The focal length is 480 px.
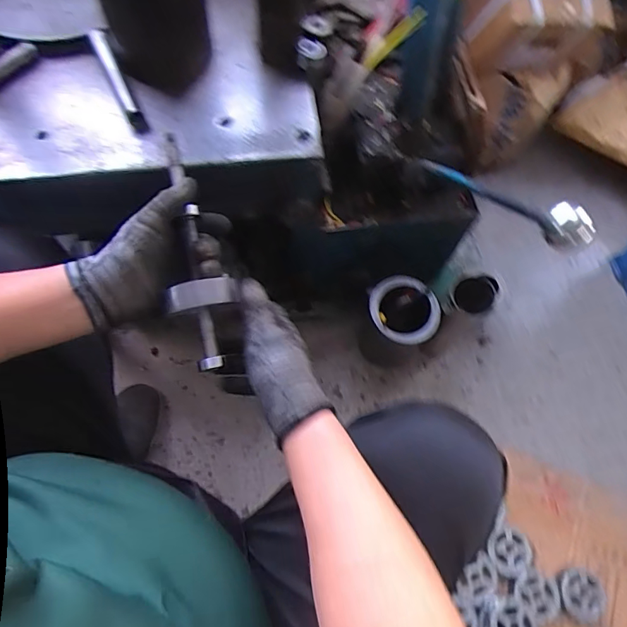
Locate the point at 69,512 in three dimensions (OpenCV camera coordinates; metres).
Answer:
(-0.177, 0.144, 0.346)

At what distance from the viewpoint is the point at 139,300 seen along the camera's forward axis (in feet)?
1.465

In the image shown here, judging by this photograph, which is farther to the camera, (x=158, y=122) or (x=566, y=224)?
(x=158, y=122)

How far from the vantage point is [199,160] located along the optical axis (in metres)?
0.602

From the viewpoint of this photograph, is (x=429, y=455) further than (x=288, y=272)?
No

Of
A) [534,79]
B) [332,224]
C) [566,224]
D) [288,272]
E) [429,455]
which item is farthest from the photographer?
[534,79]

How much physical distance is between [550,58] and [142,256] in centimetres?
97.4

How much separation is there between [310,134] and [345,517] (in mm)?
458

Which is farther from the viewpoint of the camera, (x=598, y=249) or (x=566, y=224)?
(x=598, y=249)

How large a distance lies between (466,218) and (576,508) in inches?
22.40

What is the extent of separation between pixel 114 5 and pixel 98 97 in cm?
10.7

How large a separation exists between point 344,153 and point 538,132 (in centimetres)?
60.1

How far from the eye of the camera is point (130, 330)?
949 mm

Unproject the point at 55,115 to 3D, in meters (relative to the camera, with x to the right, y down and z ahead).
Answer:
(-0.330, -0.253, 0.611)

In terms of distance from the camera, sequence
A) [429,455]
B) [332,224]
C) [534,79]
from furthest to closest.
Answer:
[534,79] > [332,224] > [429,455]

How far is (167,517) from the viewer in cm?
38.9

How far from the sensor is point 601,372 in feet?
3.277

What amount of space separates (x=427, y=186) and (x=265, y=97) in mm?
292

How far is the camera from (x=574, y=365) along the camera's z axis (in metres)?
1.006

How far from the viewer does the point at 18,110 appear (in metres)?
0.612

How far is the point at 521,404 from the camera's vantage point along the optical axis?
951 mm

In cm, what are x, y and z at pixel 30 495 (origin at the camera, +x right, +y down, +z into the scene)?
(-20.9, 13.4, 35.1)

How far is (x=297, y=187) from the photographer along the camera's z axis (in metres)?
0.680
